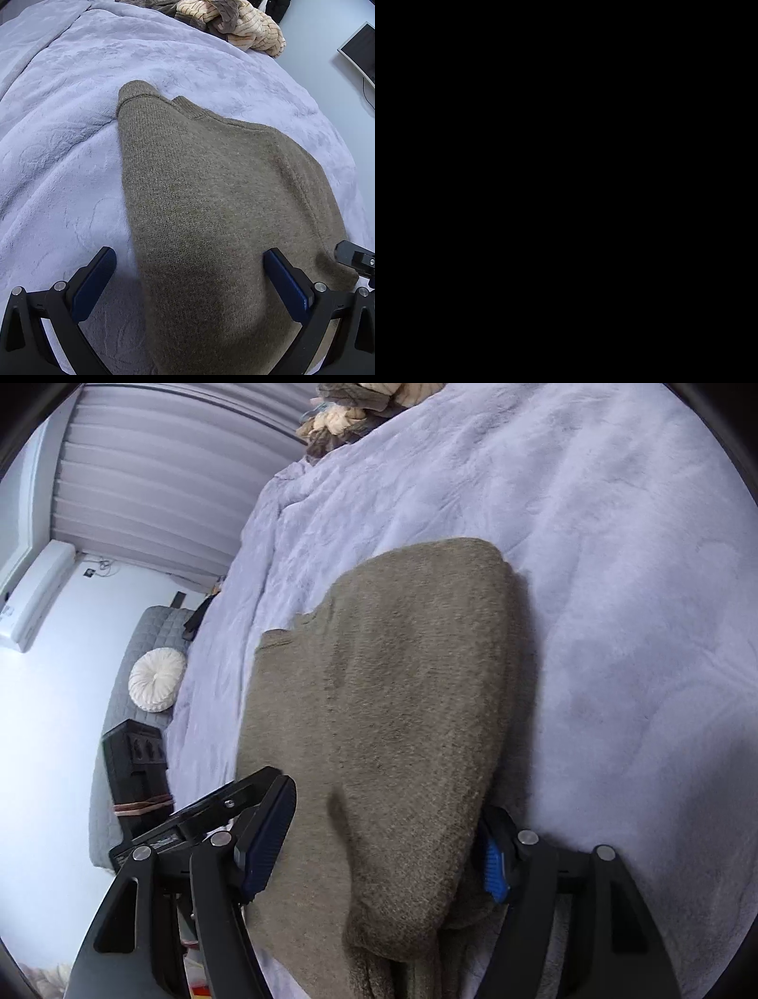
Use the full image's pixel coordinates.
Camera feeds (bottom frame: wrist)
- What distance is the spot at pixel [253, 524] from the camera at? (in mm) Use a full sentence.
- The z-distance from the camera to the spot at pixel [253, 524] is 973 millimetres.
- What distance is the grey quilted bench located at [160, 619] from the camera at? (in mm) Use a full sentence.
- The z-distance from the camera to the grey quilted bench located at [160, 619] is 1482 millimetres.
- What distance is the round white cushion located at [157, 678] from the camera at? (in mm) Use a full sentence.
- The z-distance from the camera to the round white cushion located at [157, 678] is 1214 millimetres.
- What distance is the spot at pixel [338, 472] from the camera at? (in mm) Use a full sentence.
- The z-distance from the camera to the spot at pixel [338, 472] is 312 millimetres.
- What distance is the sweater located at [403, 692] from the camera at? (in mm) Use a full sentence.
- The z-distance from the camera to the sweater located at [403, 692] is 112 millimetres.
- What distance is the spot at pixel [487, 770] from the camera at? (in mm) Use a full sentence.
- The z-distance from the camera to the spot at pixel [487, 770] is 86 millimetres.
